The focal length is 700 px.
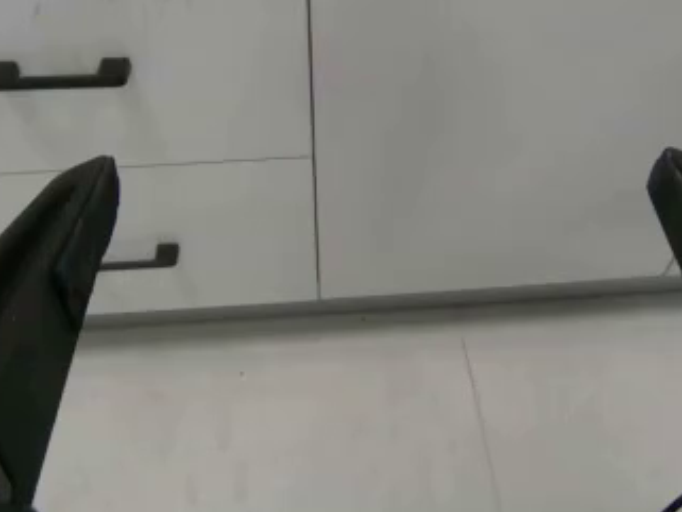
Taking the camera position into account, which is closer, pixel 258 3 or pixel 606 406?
pixel 258 3

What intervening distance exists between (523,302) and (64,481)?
55.6cm

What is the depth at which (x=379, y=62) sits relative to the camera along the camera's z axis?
0.521 m

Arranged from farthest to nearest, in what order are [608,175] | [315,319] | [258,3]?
[315,319] → [608,175] → [258,3]

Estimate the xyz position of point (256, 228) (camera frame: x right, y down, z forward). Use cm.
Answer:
(-8.0, -2.8, 65.4)

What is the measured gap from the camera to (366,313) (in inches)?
33.30

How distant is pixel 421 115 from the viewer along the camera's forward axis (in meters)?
0.563

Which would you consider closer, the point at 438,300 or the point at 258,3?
the point at 258,3

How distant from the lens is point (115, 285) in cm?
70.1

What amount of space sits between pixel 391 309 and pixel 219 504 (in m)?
0.296

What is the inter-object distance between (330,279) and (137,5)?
0.344 meters

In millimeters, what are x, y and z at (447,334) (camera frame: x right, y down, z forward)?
(127, 91, 830)

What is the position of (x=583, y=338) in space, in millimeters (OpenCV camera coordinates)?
(289, 97, 827)

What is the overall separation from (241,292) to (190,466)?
0.626 feet

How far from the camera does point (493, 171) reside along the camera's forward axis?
24.38 inches

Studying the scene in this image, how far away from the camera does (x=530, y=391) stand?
78.8cm

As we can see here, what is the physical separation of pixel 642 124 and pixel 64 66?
477 millimetres

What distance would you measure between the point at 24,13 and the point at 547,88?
15.71 inches

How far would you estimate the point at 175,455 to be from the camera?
0.740m

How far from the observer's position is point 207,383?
0.791 metres

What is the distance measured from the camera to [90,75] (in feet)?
1.617

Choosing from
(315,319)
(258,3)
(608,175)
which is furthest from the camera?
(315,319)

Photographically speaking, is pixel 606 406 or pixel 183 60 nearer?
pixel 183 60
